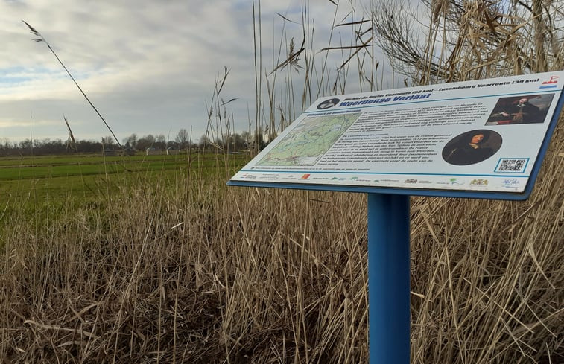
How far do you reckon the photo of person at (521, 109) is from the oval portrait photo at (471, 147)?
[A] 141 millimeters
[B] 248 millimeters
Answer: [A]
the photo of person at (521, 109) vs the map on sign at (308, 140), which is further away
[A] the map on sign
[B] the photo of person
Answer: [A]
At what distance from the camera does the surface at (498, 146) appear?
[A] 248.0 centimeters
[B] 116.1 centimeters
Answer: [B]
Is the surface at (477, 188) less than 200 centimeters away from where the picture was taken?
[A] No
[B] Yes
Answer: [B]
